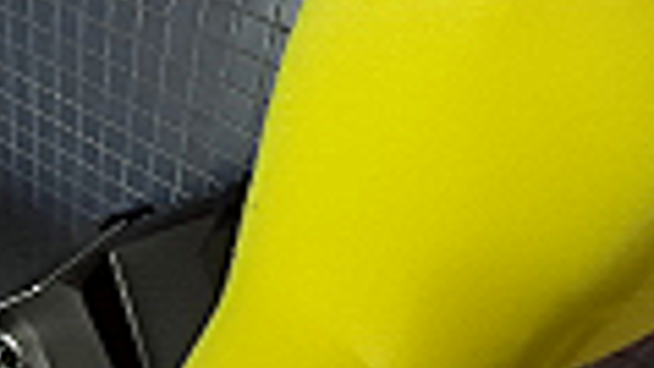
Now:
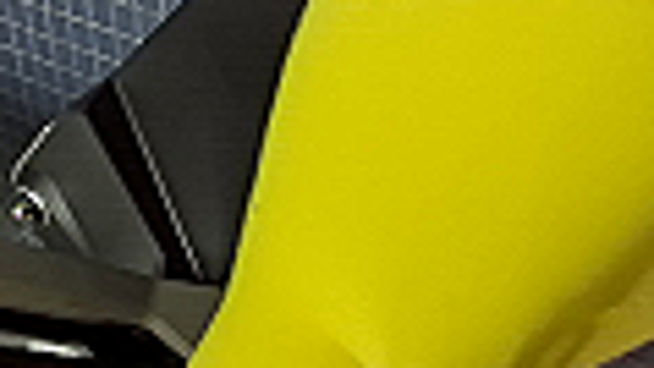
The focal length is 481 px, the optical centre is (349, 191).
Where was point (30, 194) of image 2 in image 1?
[6, 339]
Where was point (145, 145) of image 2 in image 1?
[133, 320]
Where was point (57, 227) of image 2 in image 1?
out of view
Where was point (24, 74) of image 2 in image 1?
out of view
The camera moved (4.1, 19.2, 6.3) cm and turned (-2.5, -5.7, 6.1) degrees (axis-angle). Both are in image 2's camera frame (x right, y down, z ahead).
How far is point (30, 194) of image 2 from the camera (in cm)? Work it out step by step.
Same point in image 1: (6, 339)
Lens distortion: small
With the camera's turn undone = (6, 339) rotated by (2.5, 5.7, -6.1) degrees = (92, 339)
Shift in y = 339 - 194 = 145 px
Pixels from centre = 339 - 191 = 148 px
Depth = (focal length × move down - pixels from centre × move ahead) / shift = (481 × 19.2 - 148 × 6.3) / 145 = (9235.2 - 932.4) / 145 = 8302.8 / 145 = 57.3 cm
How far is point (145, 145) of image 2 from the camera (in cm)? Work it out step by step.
Same point in image 1: (133, 320)
Lens distortion: small
With the camera's turn undone = (133, 320) rotated by (2.5, 5.7, -6.1) degrees = (203, 312)
Shift in y = 312 - 145 = 167 px
Pixels from centre = 312 - 191 = 121 px
Depth = (focal length × move down - pixels from centre × move ahead) / shift = (481 × 19.2 - 121 × 6.3) / 167 = (9235.2 - 762.3) / 167 = 8472.9 / 167 = 50.7 cm
